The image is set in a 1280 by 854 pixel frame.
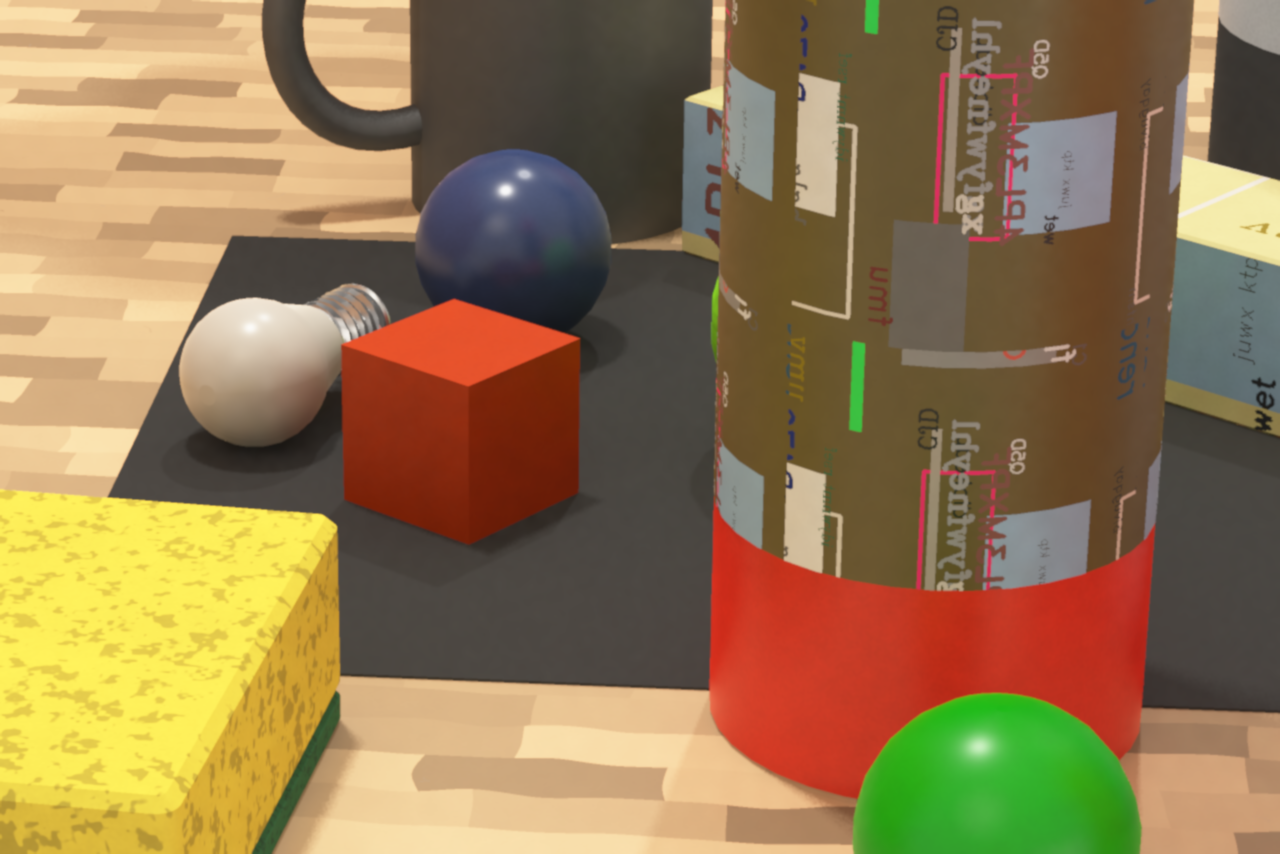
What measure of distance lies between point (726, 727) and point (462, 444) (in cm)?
9.6

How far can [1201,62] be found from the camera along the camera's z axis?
1.016 meters

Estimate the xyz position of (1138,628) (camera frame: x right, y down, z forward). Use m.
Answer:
(0.085, 0.034, 0.632)

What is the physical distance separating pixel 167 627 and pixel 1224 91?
1.320 ft

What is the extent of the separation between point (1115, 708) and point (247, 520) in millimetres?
151

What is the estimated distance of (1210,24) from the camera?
1.050 metres

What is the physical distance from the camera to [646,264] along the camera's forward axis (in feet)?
2.824

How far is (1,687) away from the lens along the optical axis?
57.2cm

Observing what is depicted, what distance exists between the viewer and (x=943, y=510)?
0.600m

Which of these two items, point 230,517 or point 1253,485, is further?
point 1253,485

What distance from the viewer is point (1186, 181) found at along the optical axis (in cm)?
80.3

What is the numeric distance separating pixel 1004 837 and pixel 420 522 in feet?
0.674

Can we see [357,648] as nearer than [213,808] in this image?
No

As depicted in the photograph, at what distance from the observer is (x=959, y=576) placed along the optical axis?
1.982 feet

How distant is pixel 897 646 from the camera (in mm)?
610

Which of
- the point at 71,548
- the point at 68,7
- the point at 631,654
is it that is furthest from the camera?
the point at 68,7

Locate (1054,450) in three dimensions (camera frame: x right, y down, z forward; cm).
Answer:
(6.7, 0.4, 59.9)
